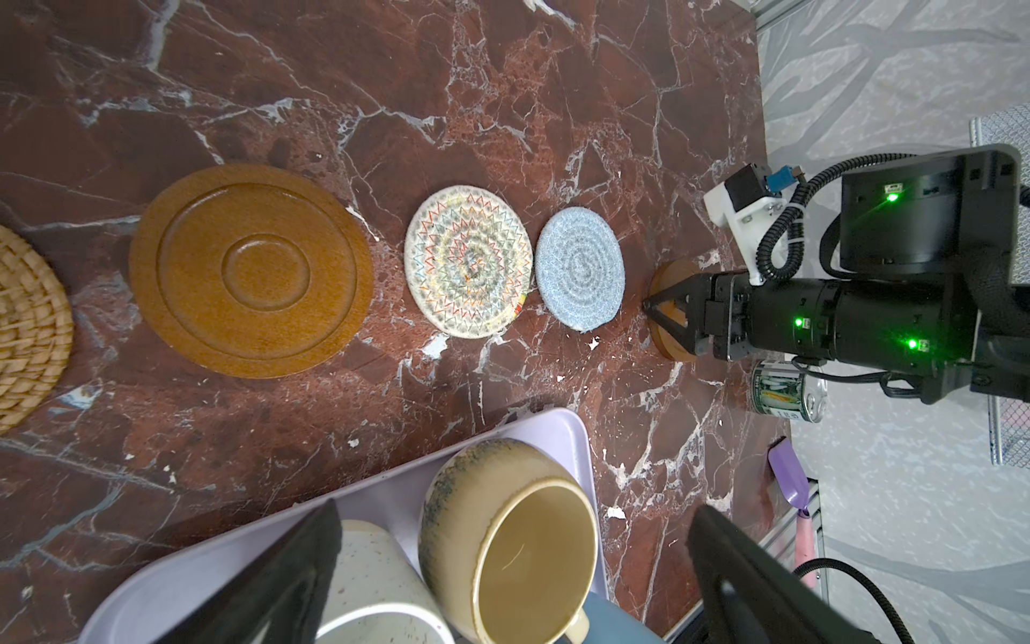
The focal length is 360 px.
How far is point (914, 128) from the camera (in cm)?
47.7
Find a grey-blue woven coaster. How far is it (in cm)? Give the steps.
Location: (580, 269)
Opposite edges: (560, 211), (599, 326)
Span in pixels = √((599 - 560)² + (326 - 211)²) = 121 px
True span ≈ 10.5 cm
Depth = focal length · true span / span in pixels = 360 · 10.5 / 121 = 31.2 cm
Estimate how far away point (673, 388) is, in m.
0.409
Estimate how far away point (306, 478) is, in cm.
21.4
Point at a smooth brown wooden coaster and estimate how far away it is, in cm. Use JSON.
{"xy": [250, 266], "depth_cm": 19.7}
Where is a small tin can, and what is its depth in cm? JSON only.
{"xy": [787, 395], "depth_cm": 46.9}
